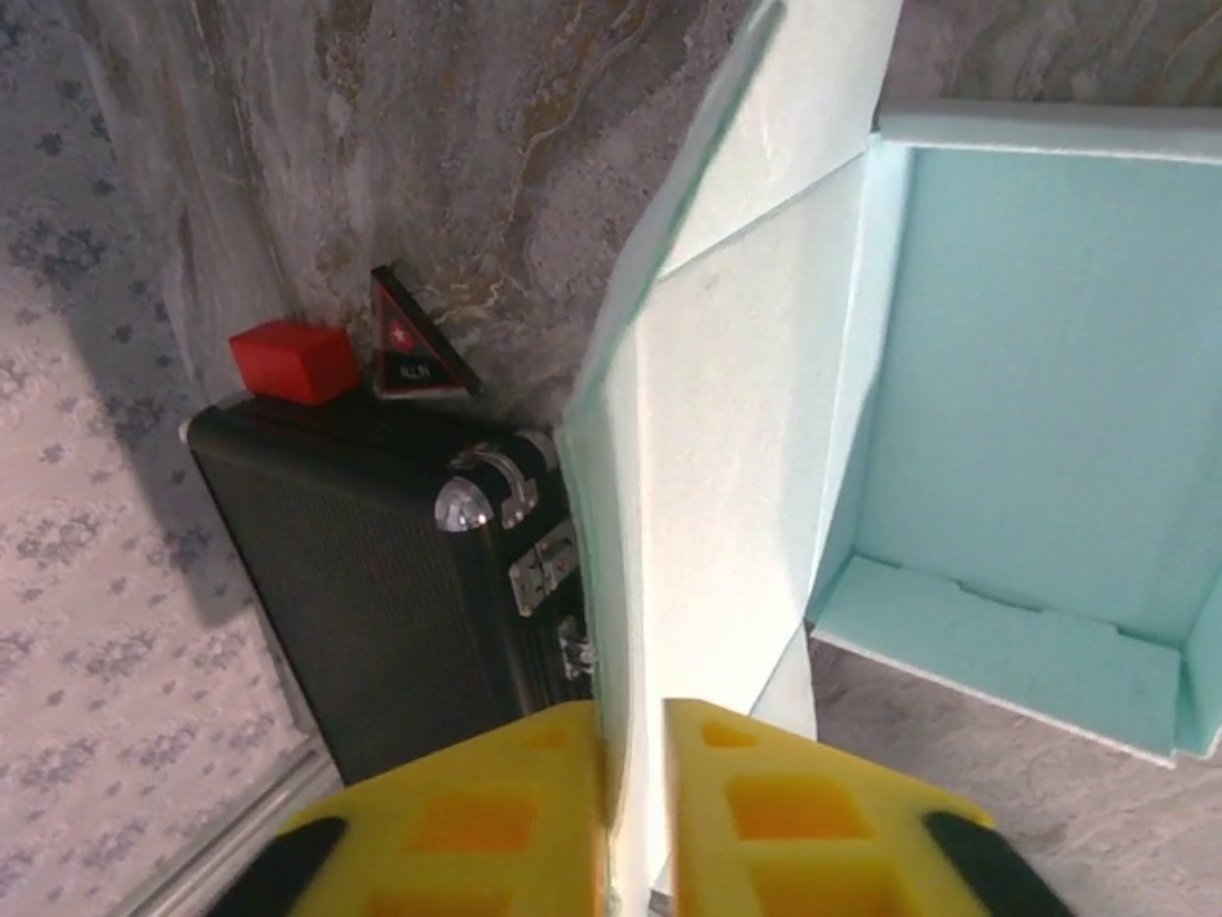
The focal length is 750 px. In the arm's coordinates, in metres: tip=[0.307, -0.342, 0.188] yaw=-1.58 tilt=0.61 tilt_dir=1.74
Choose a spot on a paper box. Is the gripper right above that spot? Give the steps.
Paper box: at (898, 402)
Where the gripper would land: (969, 328)
Error right in the picture ~ -0.015 m
Error up in the picture ~ -0.027 m
Picture right, in the arm's axes = (cos(yaw), sin(yaw)) = (cos(-1.58), sin(-1.58)) = (-0.009, -1.000)
Picture up, in the arm's axes = (-sin(yaw), cos(yaw)) = (1.000, -0.009)
Move = error right * picture right + error up * picture up = -0.015 * (-0.009, -1.000) + (-0.027) * (1.000, -0.009) = (-0.027, 0.015) m
Target = tip + move = (0.307, -0.342) + (-0.027, 0.015) = (0.280, -0.327) m
Length of the move = sqrt((-0.027)**2 + 0.015**2) = 0.031 m
Lined up (within 0.02 m)? 0.031 >= 0.02, so no
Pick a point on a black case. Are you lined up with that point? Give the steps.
Black case: at (401, 530)
Where the gripper would land: (969, 328)
Error right in the picture ~ -0.178 m
Error up in the picture ~ -0.102 m
Picture right, in the arm's axes = (cos(yaw), sin(yaw)) = (cos(-1.58), sin(-1.58)) = (-0.009, -1.000)
Picture up, in the arm's axes = (-sin(yaw), cos(yaw)) = (1.000, -0.009)
Move = error right * picture right + error up * picture up = -0.178 * (-0.009, -1.000) + (-0.102) * (1.000, -0.009) = (-0.100, 0.179) m
Target = tip + move = (0.307, -0.342) + (-0.100, 0.179) = (0.207, -0.163) m
Length of the move = sqrt((-0.100)**2 + 0.179**2) = 0.205 m
Lined up (within 0.02 m)? 0.205 >= 0.02, so no
